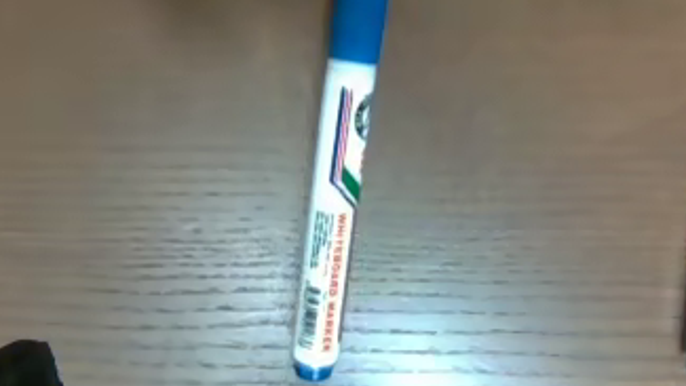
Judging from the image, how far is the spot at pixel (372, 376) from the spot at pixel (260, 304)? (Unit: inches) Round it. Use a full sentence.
The distance of the spot at pixel (372, 376) from the spot at pixel (260, 304) is about 2 inches.
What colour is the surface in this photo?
Greyish brown
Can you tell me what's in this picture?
A whiteboard marker with a white barrel and a blue cap is lying on a surface with a wood-grain pattern.
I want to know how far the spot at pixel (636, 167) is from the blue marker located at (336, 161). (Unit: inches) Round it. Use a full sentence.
The spot at pixel (636, 167) and the blue marker located at (336, 161) are 4 inches apart.
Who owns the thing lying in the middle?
The photo can't tell me that.
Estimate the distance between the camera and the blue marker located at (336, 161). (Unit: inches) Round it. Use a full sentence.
The blue marker located at (336, 161) has a depth from the camera of 8 inches.
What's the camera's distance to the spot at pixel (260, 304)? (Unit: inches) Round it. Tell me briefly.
The spot at pixel (260, 304) sits 9 inches from the camera.
